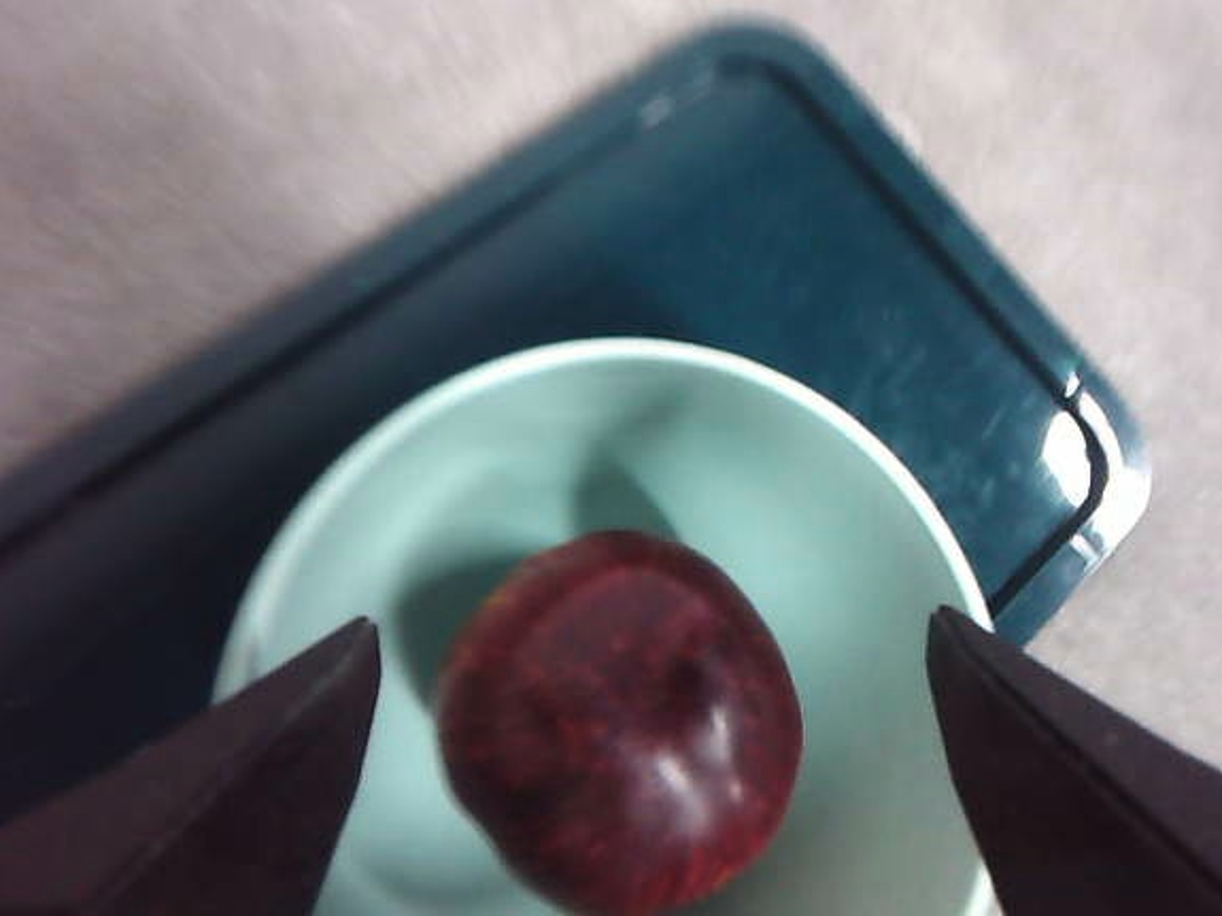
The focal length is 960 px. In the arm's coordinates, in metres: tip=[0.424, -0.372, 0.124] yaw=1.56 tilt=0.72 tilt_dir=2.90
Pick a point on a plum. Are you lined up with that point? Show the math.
Plum: at (617, 721)
Spot straight below the gripper: (625, 659)
Offset right in the image ≈ -0.002 m
Offset up in the image ≈ -0.010 m
Image right, in the arm's axes = (cos(yaw), sin(yaw)) = (cos(1.56), sin(1.56)) = (0.011, 1.000)
Image up, in the arm's axes = (-sin(yaw), cos(yaw)) = (-1.000, 0.011)
Move = offset right × image right + offset up × image up = -0.002 × (0.011, 1.000) + (-0.010) × (-1.000, 0.011) = (0.010, -0.002) m
Target = tip + move = (0.424, -0.372) + (0.010, -0.002) = (0.434, -0.374) m
Length of the move = √(0.010² + (-0.002)²) = 0.010 m
Lined up (within 0.02 m)? 0.010 < 0.02, so yes
